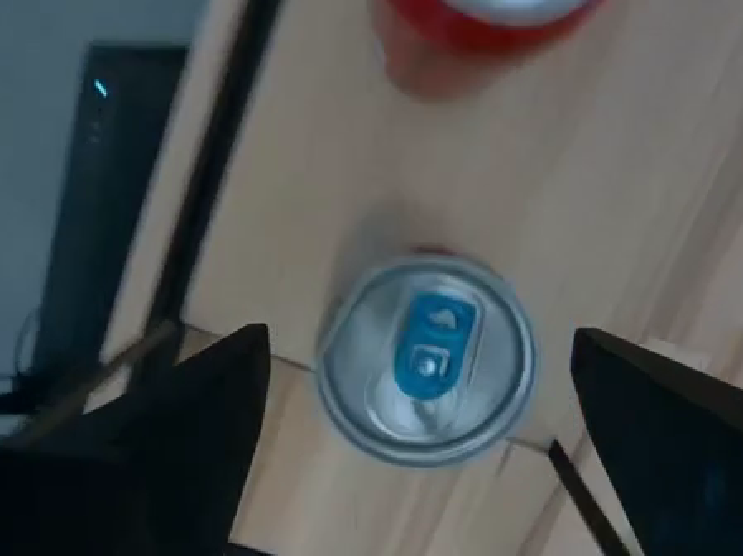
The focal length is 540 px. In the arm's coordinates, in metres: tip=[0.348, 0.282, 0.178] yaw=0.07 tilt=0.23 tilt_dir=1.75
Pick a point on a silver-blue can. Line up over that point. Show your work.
Silver-blue can: at (429, 351)
Going straight down, the gripper lands at: (434, 343)
Error right in the image ≈ -0.001 m
Error up in the image ≈ -0.002 m
Image right, in the arm's axes = (cos(yaw), sin(yaw)) = (cos(0.07), sin(0.07)) = (0.998, 0.070)
Image up, in the arm's axes = (-sin(yaw), cos(yaw)) = (-0.070, 0.998)
Move = error right × image right + error up × image up = -0.001 × (0.998, 0.070) + (-0.002) × (-0.070, 0.998) = (-0.001, -0.002) m
New position = tip + move = (0.348, 0.282) + (-0.001, -0.002) = (0.347, 0.280) m
Distance to move = √((-0.001)² + (-0.002)²) = 0.002 m
Lined up before the move (within 0.02 m)? 0.002 < 0.02, so yes
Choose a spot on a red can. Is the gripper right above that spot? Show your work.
Red can: at (467, 12)
Going straight down, the gripper lands at: (434, 343)
Error right in the image ≈ 0.007 m
Error up in the image ≈ 0.074 m
Image right, in the arm's axes = (cos(yaw), sin(yaw)) = (cos(0.07), sin(0.07)) = (0.998, 0.070)
Image up, in the arm's axes = (-sin(yaw), cos(yaw)) = (-0.070, 0.998)
Move = error right × image right + error up × image up = 0.007 × (0.998, 0.070) + 0.074 × (-0.070, 0.998) = (0.002, 0.074) m
New position = tip + move = (0.348, 0.282) + (0.002, 0.074) = (0.350, 0.356) m
Distance to move = √(0.002² + 0.074²) = 0.074 m
Lined up (within 0.02 m)? 0.074 ≥ 0.02, so no
